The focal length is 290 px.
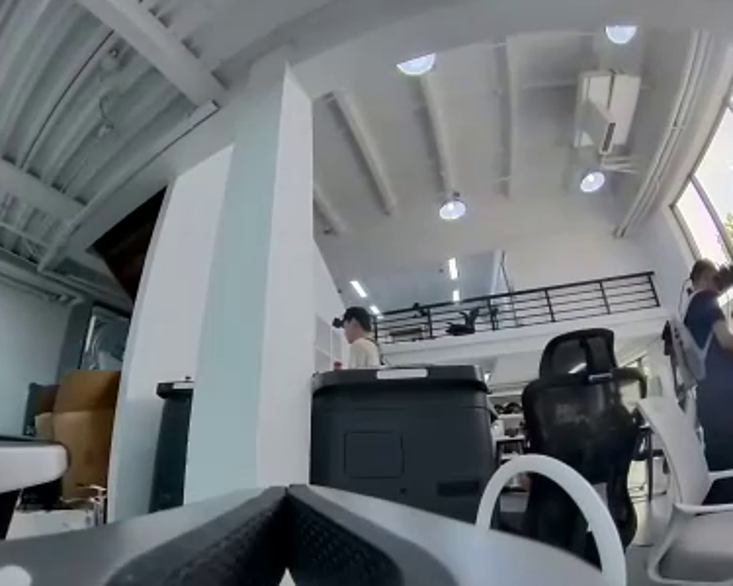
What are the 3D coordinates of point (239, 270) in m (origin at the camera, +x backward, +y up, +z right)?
(-0.710, 0.065, -0.320)

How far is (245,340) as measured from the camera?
2.020 feet

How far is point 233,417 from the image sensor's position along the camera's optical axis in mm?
545

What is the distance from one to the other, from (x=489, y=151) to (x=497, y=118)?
762mm

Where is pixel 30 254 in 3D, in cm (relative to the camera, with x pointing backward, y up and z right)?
(-205.2, 65.3, -378.5)

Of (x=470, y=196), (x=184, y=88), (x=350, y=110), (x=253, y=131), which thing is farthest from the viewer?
(x=470, y=196)

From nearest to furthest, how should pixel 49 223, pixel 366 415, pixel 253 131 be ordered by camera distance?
pixel 366 415
pixel 253 131
pixel 49 223

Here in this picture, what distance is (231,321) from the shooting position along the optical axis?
2.134ft

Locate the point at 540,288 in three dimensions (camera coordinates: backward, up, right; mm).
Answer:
(-6192, 180, 3676)

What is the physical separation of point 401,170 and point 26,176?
21.002 feet

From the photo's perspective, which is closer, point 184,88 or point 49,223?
point 184,88

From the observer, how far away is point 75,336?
1.510 meters

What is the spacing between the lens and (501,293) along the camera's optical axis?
6.318 metres

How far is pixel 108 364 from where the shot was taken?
5.143ft

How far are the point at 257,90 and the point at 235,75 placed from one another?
1.652 feet

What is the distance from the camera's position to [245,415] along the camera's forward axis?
1.774 feet

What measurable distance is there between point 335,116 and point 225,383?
573.1 cm

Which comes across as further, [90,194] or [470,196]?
[470,196]

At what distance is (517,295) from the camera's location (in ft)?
20.662

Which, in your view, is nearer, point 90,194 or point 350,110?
point 90,194

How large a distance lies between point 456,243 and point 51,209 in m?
7.008

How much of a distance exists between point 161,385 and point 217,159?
1.498 meters

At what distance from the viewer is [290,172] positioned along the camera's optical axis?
93.3cm
